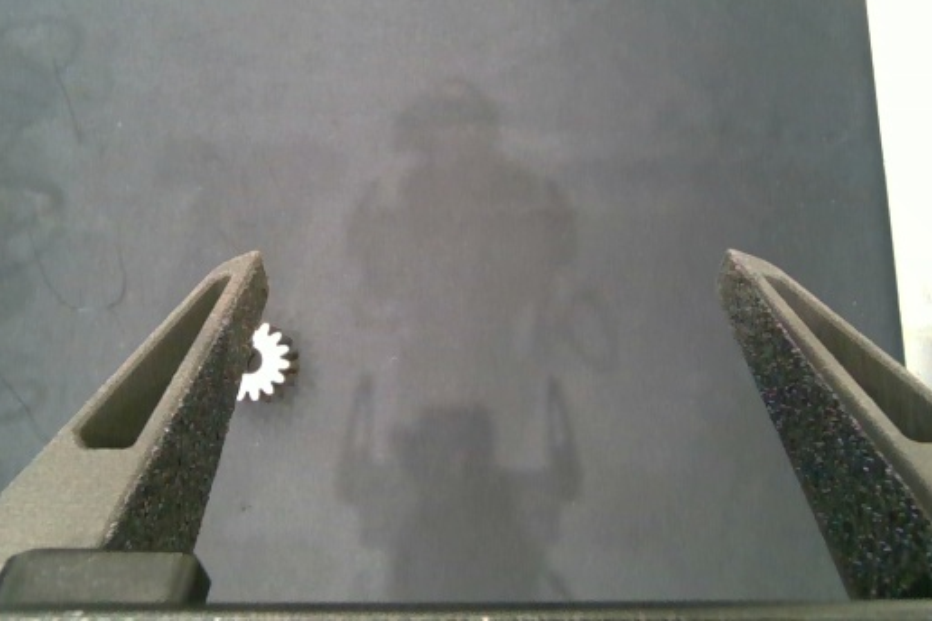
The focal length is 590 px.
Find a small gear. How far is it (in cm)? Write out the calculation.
Position in the image: (271, 370)
Endpoints: (262, 398), (280, 332)
Apparent size = sqrt((280 - 262)^2 + (398 - 332)^2) = 68 px
True size: about 3.6 cm
Distance = focal length * true size / apparent size = 590 * 3.6 / 68 = 31.2 cm
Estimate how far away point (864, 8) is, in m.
0.381
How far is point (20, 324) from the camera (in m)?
0.334
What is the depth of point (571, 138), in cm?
36.0
